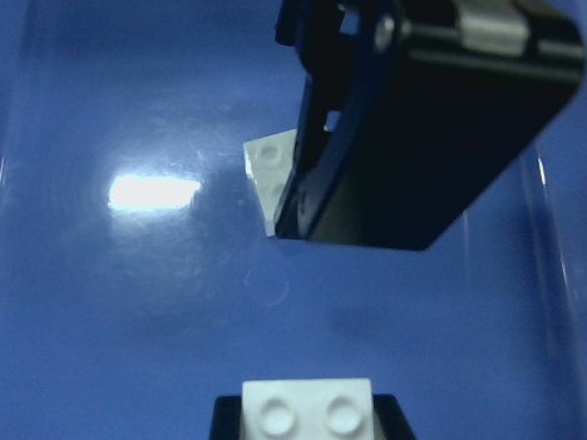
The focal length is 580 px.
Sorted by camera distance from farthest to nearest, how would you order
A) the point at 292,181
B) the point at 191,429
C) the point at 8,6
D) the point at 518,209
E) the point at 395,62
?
the point at 8,6 → the point at 518,209 → the point at 191,429 → the point at 292,181 → the point at 395,62

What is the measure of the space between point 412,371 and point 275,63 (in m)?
0.136

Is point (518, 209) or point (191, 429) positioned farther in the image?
point (518, 209)

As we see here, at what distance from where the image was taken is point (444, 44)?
0.264 feet

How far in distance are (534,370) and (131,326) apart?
14.4cm

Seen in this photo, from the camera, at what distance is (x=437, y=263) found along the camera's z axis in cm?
22.0

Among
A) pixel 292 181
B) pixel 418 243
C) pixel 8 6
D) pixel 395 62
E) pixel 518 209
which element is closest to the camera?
pixel 395 62

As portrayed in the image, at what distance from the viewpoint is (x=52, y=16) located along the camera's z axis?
256 mm

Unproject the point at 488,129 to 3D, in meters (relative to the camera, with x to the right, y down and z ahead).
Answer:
(0.031, -0.014, 0.093)

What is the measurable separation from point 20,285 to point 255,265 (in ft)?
0.290

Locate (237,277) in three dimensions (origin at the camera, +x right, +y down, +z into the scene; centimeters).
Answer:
(-2.1, 2.1, 21.6)

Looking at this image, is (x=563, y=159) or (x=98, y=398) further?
(x=563, y=159)

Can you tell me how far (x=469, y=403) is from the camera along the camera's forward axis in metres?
0.203

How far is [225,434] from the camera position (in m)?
0.135

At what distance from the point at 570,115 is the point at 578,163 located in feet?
0.064

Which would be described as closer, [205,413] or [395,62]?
[395,62]

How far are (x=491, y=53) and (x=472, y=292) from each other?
14.9cm

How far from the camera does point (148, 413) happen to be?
199 millimetres

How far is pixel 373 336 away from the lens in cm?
21.0

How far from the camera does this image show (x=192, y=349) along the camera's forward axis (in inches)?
8.15

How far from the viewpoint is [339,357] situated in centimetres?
20.7

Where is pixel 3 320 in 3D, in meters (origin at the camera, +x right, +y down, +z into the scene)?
(-0.107, 0.037, 0.209)

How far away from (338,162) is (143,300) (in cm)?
12.9
